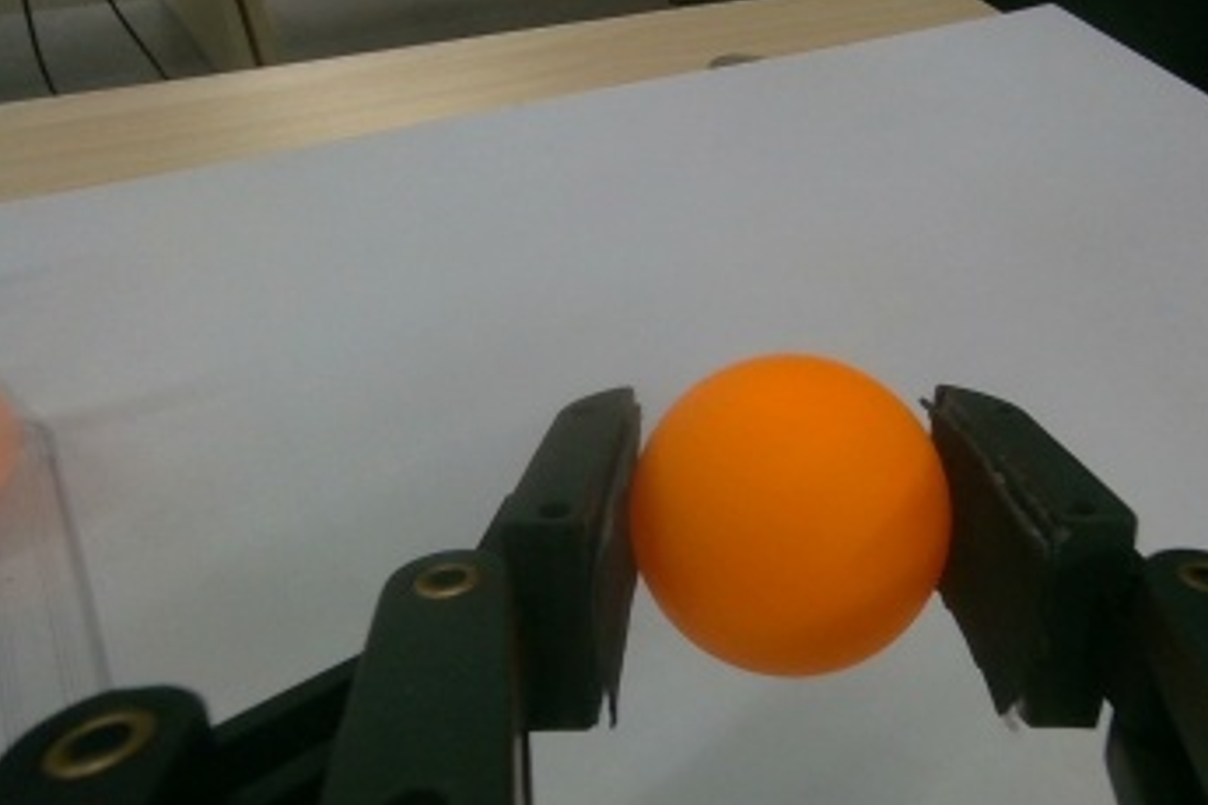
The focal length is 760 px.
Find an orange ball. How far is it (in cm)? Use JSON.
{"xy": [789, 516], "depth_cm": 7.5}
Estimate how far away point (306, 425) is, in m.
0.216
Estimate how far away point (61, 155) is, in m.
0.297
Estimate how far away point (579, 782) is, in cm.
16.9
